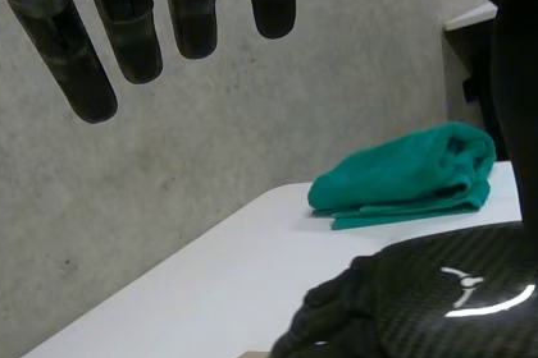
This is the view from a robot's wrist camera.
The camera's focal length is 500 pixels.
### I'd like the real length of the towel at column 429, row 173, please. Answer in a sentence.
The overall length of the towel at column 429, row 173 works out to 9.7 in.

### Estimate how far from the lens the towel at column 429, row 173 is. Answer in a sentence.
The depth of the towel at column 429, row 173 is 23.5 in.

